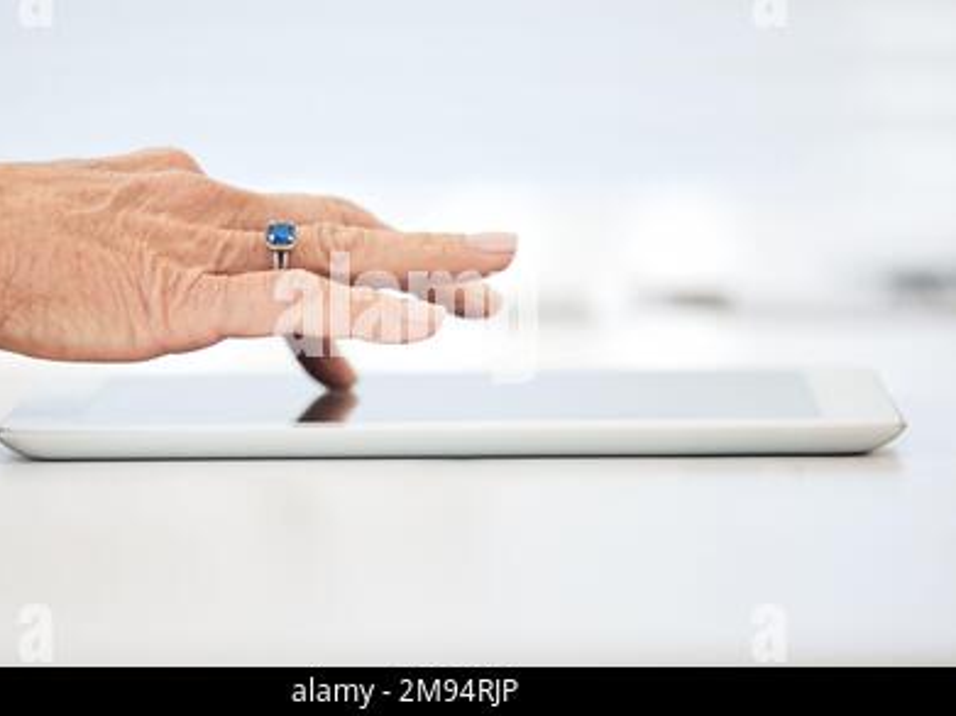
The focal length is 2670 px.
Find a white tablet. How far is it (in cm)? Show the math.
Position in the image: (458, 414)
Edges: (3, 421), (898, 414)
Size in pixels = √((898 - 3)² + (421 - 414)²) = 895 px
Physical size ≈ 23.8 cm
Depth = focal length × physical size / size in pixels = 2670 × 23.8 / 895 = 71.0 cm
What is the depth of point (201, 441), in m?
0.70
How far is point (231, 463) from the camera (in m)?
0.71
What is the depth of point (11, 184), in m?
0.77
